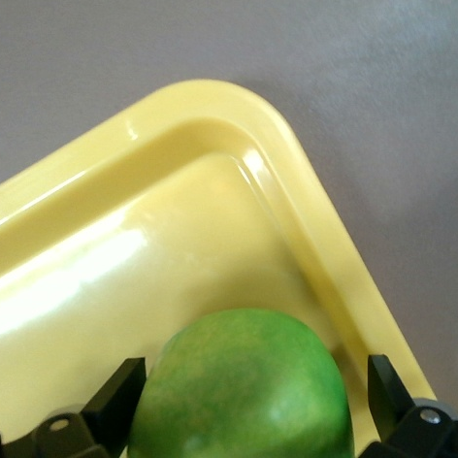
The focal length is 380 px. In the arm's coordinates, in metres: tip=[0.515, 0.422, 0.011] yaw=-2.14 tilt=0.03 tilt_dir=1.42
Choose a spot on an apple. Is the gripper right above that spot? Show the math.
Apple: pixel (243, 389)
Where the gripper would land: (260, 348)
Gap right in the picture ≈ 0.000 m
Gap up in the picture ≈ 0.020 m (measured in the arm's xy plane; from this camera angle, the point appears below the landing spot)
Picture right, in the arm's axes = (cos(yaw), sin(yaw)) = (cos(-2.14), sin(-2.14)) = (-0.539, -0.842)
Picture up, in the arm's axes = (-sin(yaw), cos(yaw)) = (0.842, -0.539)
Move = gap right · picture right + gap up · picture up = 0.000 · (-0.539, -0.842) + 0.020 · (0.842, -0.539) = (0.017, -0.011) m
Goal = tip + move = (0.515, 0.422) + (0.017, -0.011) = (0.532, 0.411) m
Distance to move = √(0.017² + (-0.011)²) = 0.02025 m
Lined up (within 0.02 m)? 0.02025 ≥ 0.02, so no
